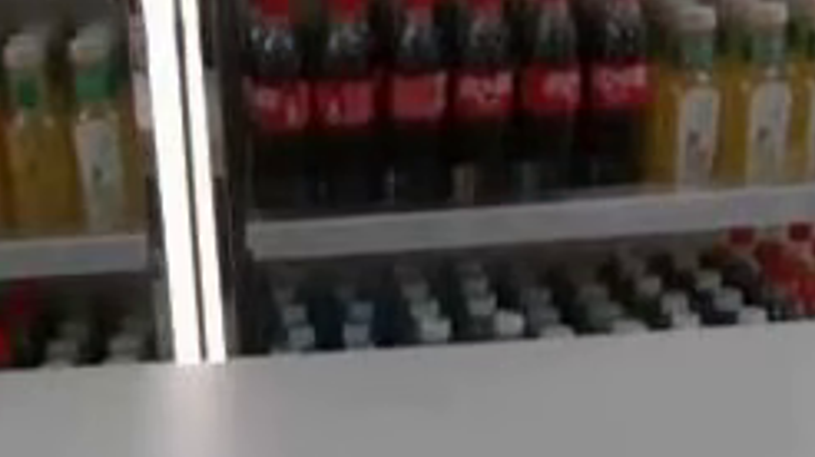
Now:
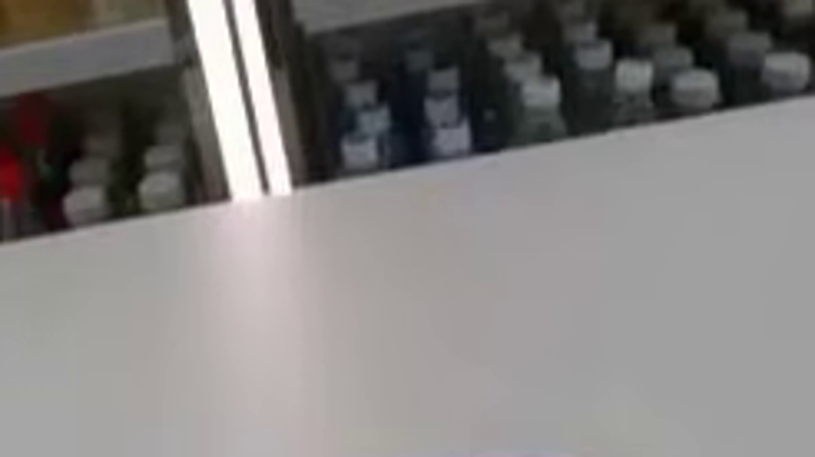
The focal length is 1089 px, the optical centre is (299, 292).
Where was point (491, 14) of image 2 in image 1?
[407, 264]
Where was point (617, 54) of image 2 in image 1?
[499, 305]
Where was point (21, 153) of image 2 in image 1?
[7, 328]
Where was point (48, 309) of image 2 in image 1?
[52, 412]
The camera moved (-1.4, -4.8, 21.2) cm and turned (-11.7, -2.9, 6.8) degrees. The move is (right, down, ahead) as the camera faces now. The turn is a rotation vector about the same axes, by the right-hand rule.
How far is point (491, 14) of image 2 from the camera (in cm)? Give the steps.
In image 1: (407, 264)
Lens distortion: small
With the camera's turn undone = (407, 264) rotated by (11.7, 2.9, -6.8) degrees = (449, 20)
Disparity in x = 449 - 491 = -42 px
Pixels from centre = 449 - 299 = 150 px
Depth = (focal length * move right - pixels from centre * move ahead) / disparity = (1089 * (-1.4) - 150 * 21.2) / (-42) = (-1524.6 - 3180) / (-42) = -4704.6 / (-42) = 112.0 cm
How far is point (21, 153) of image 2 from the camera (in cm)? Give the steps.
In image 1: (7, 328)
Lens distortion: small
With the camera's turn undone = (7, 328) rotated by (11.7, 2.9, -6.8) degrees = (56, 137)
Disparity in x = 56 - 21 = 35 px
Pixels from centre = 56 - 299 = -243 px
Depth = (focal length * move right - pixels from centre * move ahead) / disparity = (1089 * (-1.4) - (-243) * 21.2) / 35 = (-1524.6 - (-5151.6)) / 35 = 3627 / 35 = 103.6 cm
